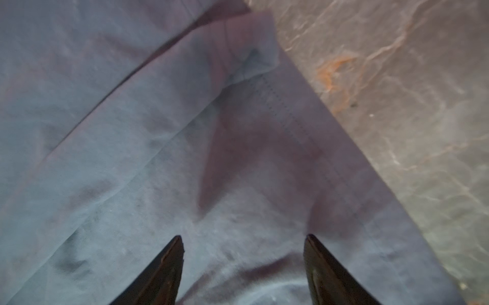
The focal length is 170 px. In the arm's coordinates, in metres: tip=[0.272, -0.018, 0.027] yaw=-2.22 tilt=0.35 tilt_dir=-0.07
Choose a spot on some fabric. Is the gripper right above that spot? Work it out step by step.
Fabric: pixel (157, 142)
Going straight down, the gripper lands at: (248, 227)
Gap right in the picture ≈ -0.056 m
Gap up in the picture ≈ 0.052 m
Picture right, in the arm's axes = (cos(yaw), sin(yaw)) = (cos(-2.22), sin(-2.22)) = (-0.605, -0.797)
Picture up, in the arm's axes = (-sin(yaw), cos(yaw)) = (0.797, -0.605)
Move = gap right · picture right + gap up · picture up = -0.056 · (-0.605, -0.797) + 0.052 · (0.797, -0.605) = (0.075, 0.013) m
Target = tip + move = (0.272, -0.018) + (0.075, 0.013) = (0.347, -0.005) m
Length of the move = √(0.075² + 0.013²) = 0.076 m
Lined up (within 0.02 m)? 0.076 ≥ 0.02, so no
